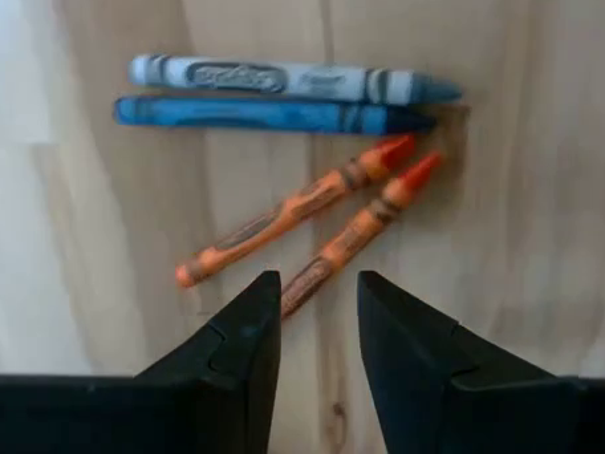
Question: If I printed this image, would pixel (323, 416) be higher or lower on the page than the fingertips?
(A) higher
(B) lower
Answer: (B) lower

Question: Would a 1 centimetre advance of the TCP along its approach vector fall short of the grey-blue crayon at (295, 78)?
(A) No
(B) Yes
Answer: (B) Yes

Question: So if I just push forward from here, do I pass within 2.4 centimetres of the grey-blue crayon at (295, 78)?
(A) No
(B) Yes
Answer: (A) No

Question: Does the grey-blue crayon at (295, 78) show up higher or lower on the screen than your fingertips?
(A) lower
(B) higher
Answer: (B) higher

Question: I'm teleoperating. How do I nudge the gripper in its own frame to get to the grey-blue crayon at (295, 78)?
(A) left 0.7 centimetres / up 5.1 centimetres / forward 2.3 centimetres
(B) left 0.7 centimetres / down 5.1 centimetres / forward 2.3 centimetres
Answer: (A) left 0.7 centimetres / up 5.1 centimetres / forward 2.3 centimetres

